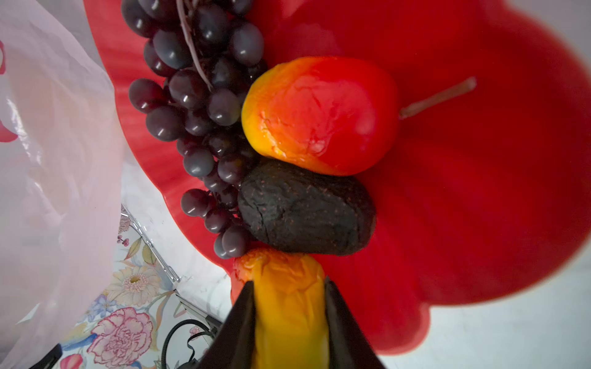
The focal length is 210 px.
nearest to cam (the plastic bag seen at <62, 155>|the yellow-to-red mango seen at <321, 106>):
yellow-to-red mango
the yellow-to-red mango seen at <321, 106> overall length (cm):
7
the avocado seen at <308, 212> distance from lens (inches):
4
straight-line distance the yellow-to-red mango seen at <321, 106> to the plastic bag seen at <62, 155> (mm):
233
